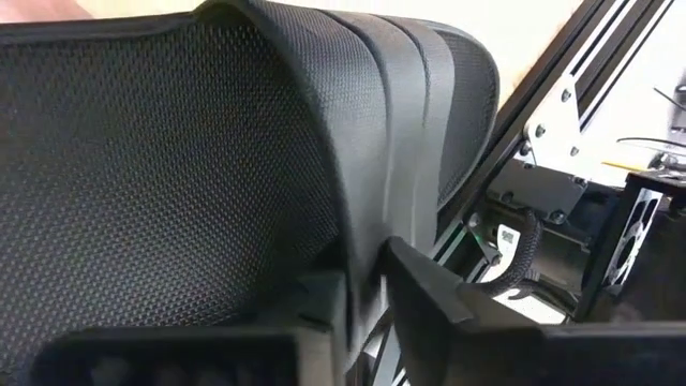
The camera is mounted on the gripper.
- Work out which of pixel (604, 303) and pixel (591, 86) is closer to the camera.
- Pixel (604, 303), by the look of it.
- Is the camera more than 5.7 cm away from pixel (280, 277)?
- Yes
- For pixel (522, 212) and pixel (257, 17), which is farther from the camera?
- pixel (522, 212)
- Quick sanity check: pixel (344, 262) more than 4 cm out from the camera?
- Yes
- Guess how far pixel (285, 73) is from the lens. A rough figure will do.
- Looks like 9 cm.
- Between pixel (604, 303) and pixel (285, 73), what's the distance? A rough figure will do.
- Just about 18 cm.
